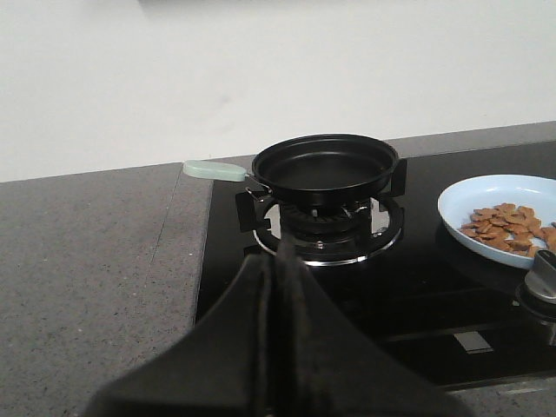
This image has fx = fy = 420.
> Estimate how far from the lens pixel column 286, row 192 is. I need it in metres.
Approximately 0.431 m.
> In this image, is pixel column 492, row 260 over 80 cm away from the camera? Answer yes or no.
no
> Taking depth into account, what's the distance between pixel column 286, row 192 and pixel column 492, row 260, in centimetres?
~22.0 cm
